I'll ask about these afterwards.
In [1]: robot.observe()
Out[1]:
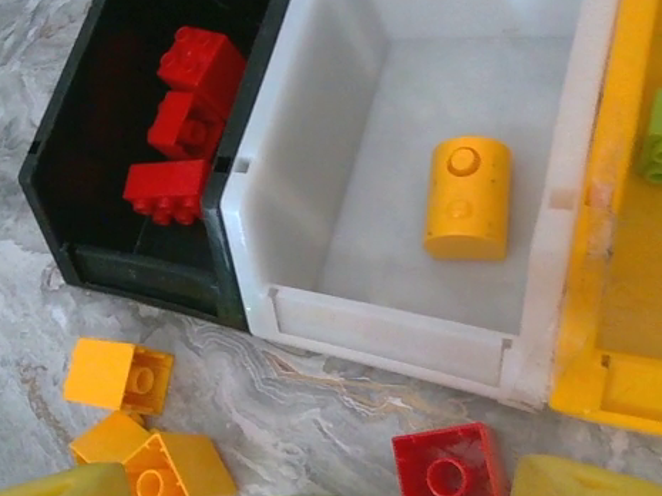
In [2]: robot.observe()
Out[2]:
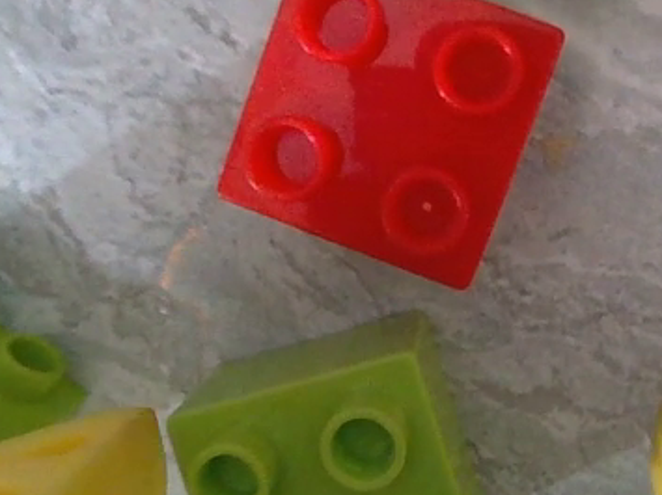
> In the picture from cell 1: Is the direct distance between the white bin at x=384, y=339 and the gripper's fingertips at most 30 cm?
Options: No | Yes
Yes
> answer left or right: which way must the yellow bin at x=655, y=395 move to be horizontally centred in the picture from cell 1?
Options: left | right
left
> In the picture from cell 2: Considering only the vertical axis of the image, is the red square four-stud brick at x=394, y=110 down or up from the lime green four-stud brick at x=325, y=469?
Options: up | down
up
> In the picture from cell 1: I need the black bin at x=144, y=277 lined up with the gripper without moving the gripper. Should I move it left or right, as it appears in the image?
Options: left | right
right
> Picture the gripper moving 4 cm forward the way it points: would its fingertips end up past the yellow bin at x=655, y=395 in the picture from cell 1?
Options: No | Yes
No
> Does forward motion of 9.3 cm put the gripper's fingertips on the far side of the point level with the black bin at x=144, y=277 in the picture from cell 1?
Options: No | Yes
No
